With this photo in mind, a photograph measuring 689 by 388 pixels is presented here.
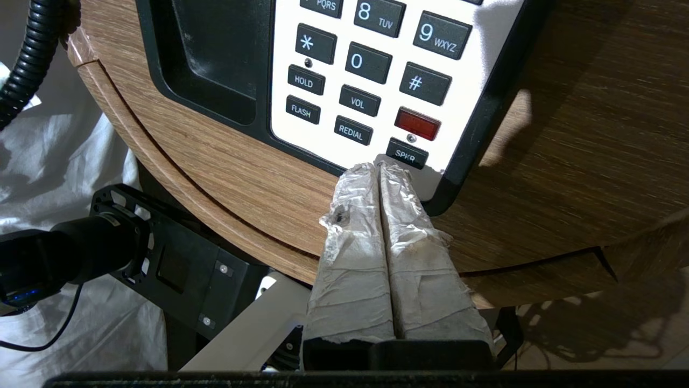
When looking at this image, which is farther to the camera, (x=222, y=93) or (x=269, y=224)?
(x=269, y=224)

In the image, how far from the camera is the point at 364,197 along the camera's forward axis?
107mm

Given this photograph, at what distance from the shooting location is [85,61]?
22.0 cm

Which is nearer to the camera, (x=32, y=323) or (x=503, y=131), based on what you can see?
(x=503, y=131)

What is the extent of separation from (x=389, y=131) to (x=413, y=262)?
0.049m

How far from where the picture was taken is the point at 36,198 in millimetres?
562

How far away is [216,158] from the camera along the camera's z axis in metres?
0.215

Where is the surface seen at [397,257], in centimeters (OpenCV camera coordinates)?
(1.3, 1.7, 9.2)

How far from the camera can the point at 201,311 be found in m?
0.497

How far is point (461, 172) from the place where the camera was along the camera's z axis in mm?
119

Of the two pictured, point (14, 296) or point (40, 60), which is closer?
point (40, 60)

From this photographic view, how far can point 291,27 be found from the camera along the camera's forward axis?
112 mm

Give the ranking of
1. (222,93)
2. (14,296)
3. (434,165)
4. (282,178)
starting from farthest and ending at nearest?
(14,296) → (282,178) → (222,93) → (434,165)

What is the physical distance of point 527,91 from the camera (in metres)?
0.129

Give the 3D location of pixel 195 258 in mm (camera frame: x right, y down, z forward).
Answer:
(-216, 94, 488)

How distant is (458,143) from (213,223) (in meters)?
0.177

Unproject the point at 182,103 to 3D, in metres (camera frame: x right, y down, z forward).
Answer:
(-0.079, -0.043, 0.164)

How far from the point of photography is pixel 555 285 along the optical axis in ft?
0.505

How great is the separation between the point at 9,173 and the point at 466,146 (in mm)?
680

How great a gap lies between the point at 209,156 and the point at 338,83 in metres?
0.130

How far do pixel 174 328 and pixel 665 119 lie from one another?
1113mm

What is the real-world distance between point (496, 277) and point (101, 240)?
1.640ft

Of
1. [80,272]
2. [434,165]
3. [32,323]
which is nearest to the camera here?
[434,165]
